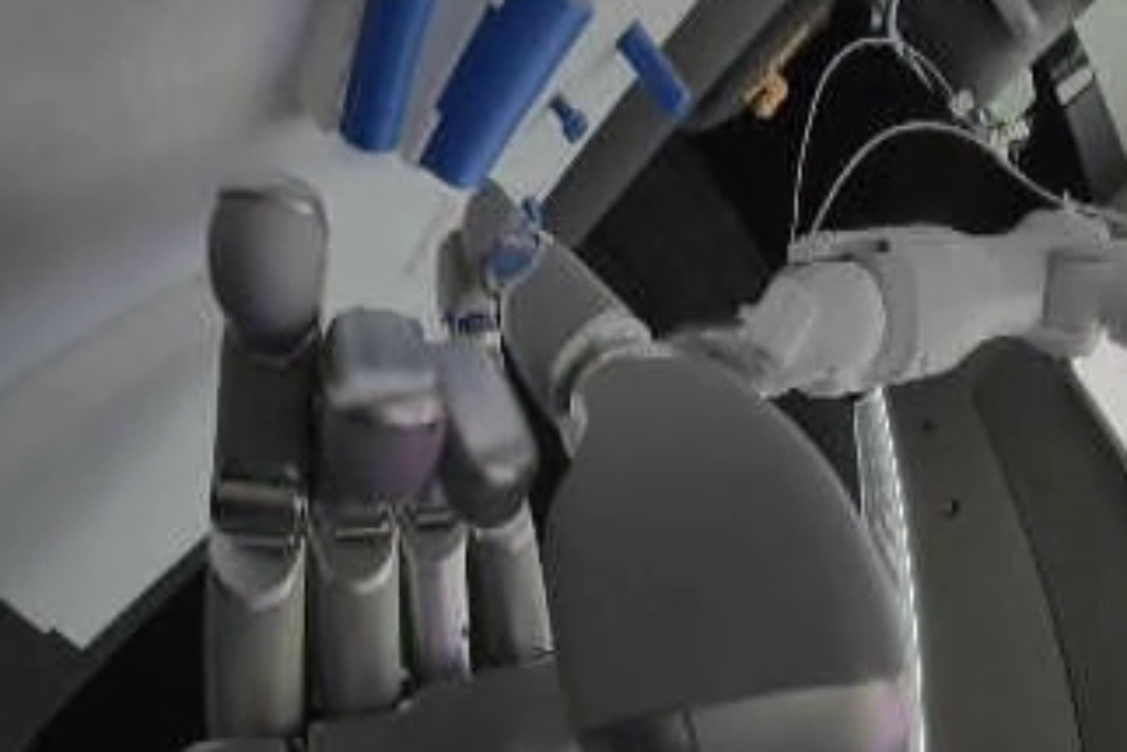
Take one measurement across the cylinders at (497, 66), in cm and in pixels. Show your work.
Real size ≈ 2.5 cm
Edge pixels: (467, 47), (544, 95)
Apparent size = sqrt((544 - 467)^2 + (95 - 47)^2) = 91 px
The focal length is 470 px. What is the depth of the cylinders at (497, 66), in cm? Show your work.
Distance = focal length * real size / apparent size = 470 * 2.5 / 91 = 12.9 cm
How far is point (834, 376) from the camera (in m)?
0.333
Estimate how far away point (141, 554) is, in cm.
19.7
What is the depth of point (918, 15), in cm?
84.1
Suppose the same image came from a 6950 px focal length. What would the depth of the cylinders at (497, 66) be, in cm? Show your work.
Distance = focal length * real size / apparent size = 6950 * 2.5 / 91 = 190.9 cm
